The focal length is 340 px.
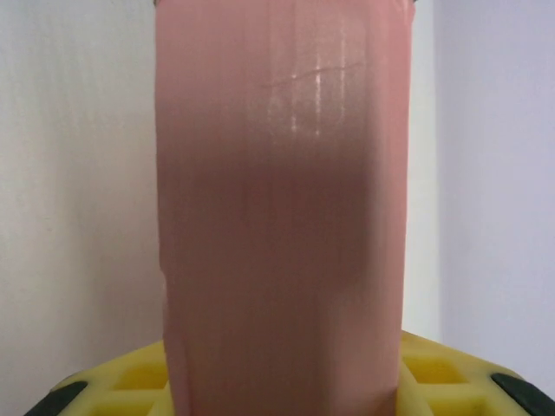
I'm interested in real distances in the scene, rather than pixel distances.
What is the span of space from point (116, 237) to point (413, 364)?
10.7cm

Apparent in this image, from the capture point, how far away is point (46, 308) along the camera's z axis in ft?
0.36

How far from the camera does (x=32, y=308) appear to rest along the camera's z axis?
106 mm

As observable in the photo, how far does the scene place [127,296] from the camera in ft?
0.43

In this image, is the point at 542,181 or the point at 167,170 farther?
the point at 542,181

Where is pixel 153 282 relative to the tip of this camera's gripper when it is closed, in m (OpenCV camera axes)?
(-0.053, -0.005, 0.044)

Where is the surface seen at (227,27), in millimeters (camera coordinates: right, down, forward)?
(-8, -28, 52)

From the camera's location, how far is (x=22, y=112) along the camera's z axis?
0.10m

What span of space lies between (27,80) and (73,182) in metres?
0.03

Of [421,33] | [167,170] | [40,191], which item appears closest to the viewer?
[167,170]

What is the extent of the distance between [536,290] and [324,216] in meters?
0.48

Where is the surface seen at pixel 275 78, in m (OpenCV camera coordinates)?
(-0.001, -0.020, 0.053)

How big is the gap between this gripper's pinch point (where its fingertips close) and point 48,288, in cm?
7.9

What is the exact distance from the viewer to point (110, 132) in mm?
122

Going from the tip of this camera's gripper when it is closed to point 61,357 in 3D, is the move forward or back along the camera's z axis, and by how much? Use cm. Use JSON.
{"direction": "forward", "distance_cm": 2.0}

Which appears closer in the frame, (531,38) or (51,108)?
(51,108)

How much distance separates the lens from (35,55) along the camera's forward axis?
0.339 feet

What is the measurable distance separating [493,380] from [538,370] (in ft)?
1.65

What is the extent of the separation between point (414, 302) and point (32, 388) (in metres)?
0.38

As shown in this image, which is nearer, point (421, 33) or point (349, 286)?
point (349, 286)

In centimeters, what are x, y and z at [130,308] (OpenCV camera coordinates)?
(-5.8, 3.9, 13.1)

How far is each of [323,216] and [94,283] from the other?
0.332ft

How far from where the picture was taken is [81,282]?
117 mm

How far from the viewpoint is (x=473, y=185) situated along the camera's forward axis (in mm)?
435

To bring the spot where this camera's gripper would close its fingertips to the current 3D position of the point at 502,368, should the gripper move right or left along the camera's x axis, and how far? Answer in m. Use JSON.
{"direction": "right", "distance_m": 0.043}

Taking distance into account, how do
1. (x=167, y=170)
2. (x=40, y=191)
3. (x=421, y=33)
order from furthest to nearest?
(x=421, y=33) > (x=40, y=191) > (x=167, y=170)

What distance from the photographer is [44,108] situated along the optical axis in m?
0.11
